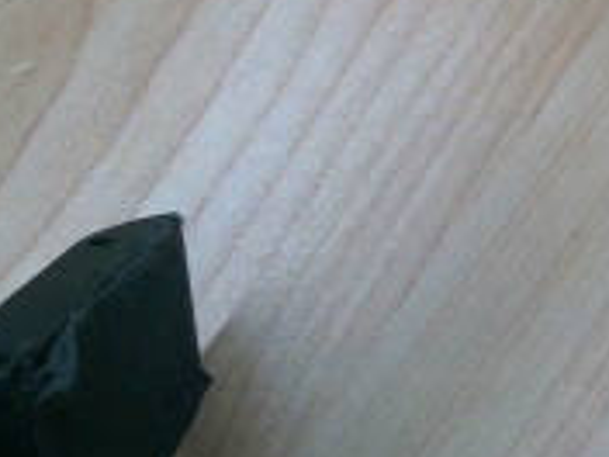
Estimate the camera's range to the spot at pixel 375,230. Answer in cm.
Depth: 11.0 centimetres.
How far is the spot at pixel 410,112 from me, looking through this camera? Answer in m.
Around 0.119 metres.
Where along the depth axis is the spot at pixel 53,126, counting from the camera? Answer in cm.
Its depth is about 12.7 centimetres.
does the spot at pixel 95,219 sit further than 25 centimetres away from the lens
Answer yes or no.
no
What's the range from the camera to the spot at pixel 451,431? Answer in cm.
It's roughly 9.5 centimetres from the lens.
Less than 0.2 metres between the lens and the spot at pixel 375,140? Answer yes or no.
yes
